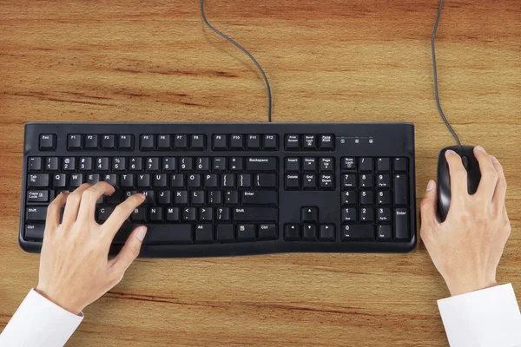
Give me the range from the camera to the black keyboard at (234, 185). About 820 millimeters
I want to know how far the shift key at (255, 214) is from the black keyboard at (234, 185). About 42 millimeters
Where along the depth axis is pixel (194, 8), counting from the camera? About 885 millimeters
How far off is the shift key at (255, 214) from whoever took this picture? About 817 millimeters
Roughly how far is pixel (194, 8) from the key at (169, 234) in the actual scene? About 286 millimeters
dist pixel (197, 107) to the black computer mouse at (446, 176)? About 307 millimeters
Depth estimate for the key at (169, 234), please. About 815 millimeters
